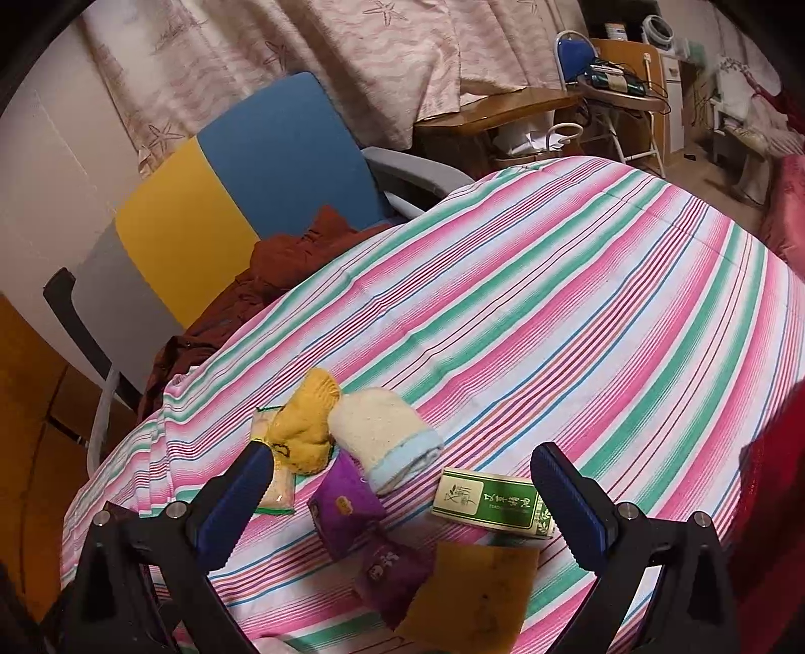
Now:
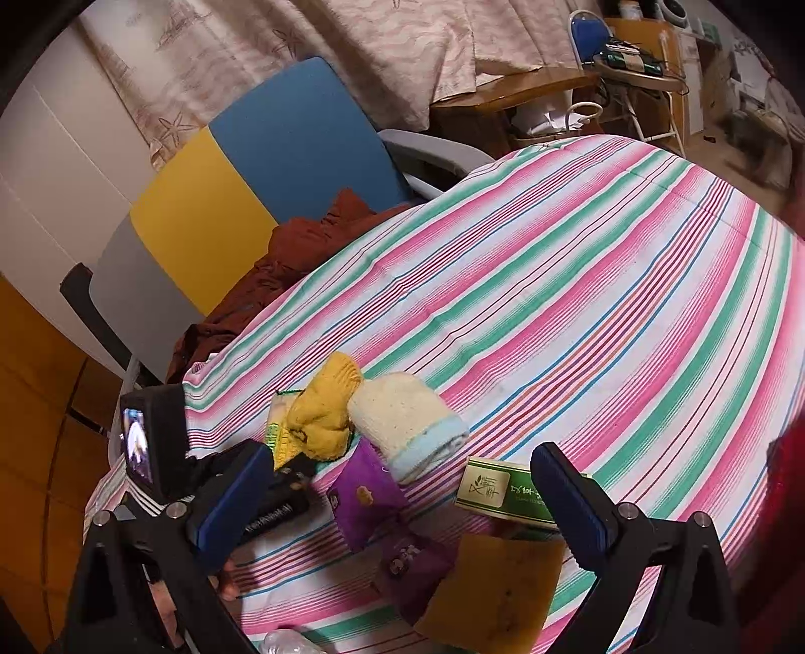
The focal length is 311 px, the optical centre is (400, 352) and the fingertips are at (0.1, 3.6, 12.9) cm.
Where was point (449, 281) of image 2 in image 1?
[426, 300]
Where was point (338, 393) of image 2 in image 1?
[318, 408]
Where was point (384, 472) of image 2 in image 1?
[362, 482]
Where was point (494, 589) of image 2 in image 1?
[471, 594]
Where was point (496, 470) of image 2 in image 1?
[470, 480]
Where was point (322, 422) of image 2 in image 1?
[303, 437]
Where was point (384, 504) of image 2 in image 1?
[363, 514]
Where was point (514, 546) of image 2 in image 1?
[488, 552]
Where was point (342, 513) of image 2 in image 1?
[323, 523]
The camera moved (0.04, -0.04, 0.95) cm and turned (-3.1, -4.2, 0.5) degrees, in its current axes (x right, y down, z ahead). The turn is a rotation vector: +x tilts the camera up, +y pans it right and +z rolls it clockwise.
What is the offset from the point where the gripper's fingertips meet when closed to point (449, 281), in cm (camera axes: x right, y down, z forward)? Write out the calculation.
Same point in image 1: (426, 300)
Lens distortion: small
With the camera's turn undone = (426, 300) rotated by (3.1, 4.2, -0.5) degrees = (449, 282)
Parallax in y = 282 - 281 = 1 px, too small to triangulate
Estimated depth ~ 28.5 cm
Right of the camera ~ 4.6 cm
Down from the camera ~ -6.7 cm
From the fingertips = (right, down, depth) - fingertips = (4.6, -6.7, 28.5) - (0.1, 3.6, 12.9) = (4.5, -10.3, 15.6) cm
Would the fingertips close on that exact spot? no
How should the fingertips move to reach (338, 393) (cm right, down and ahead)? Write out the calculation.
Same point in image 1: (318, 408)
Lens distortion: small
With the camera's turn undone = (318, 408) rotated by (3.1, 4.2, -0.5) degrees = (343, 391)
Parallax in x = 343 - 338 = 5 px, too small to triangulate
Estimated depth ~ 21.2 cm
Right of the camera = (x - centre x) * depth / focal length = (338 - 400) * 21.2 / 311 = -4.2 cm
Down from the camera = (y - centre y) * depth / focal length = (393 - 352) * 21.2 / 311 = 2.8 cm
From the fingertips = (right, down, depth) - fingertips = (-4.2, 2.8, 21.2) - (0.1, 3.6, 12.9) = (-4.3, -0.8, 8.3) cm
Would the fingertips close on that exact spot? no
